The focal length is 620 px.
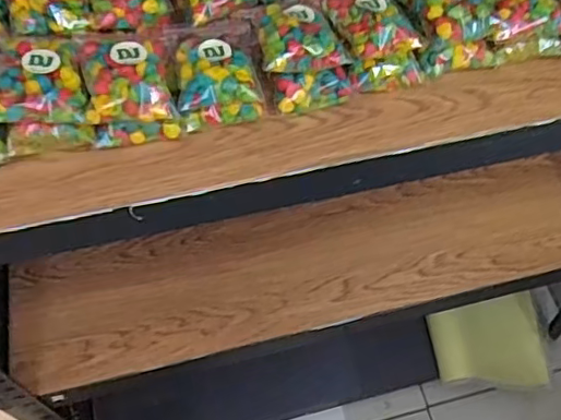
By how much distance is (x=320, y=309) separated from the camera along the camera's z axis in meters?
0.897

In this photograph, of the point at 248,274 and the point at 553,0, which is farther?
the point at 248,274

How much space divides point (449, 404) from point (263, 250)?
62.3 centimetres

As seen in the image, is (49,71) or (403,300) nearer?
(49,71)

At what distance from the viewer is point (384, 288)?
911 mm

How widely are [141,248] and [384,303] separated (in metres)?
0.386

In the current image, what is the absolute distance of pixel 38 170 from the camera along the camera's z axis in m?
0.586

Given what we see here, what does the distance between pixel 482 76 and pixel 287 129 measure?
20.8 centimetres

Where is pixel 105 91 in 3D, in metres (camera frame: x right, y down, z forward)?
(-0.147, -0.100, 0.551)

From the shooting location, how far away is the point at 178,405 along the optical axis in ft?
4.088

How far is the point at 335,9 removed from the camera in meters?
0.612

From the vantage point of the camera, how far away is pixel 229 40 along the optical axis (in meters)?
0.588

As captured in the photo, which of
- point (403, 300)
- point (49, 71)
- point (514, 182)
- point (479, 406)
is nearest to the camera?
point (49, 71)

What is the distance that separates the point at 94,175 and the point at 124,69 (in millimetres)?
99

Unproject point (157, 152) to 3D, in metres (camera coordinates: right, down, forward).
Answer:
(-0.112, -0.053, 0.593)

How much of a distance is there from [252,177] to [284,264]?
38.1 centimetres

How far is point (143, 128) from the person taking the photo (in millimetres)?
582

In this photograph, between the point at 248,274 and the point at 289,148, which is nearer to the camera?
the point at 289,148

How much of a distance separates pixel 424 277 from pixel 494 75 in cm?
38.1

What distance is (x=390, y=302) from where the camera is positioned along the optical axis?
898mm

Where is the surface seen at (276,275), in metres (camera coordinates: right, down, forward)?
(-0.005, 0.099, 0.931)

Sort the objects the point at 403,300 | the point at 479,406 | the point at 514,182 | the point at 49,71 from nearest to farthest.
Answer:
the point at 49,71 < the point at 403,300 < the point at 514,182 < the point at 479,406

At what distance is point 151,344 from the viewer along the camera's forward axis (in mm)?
889
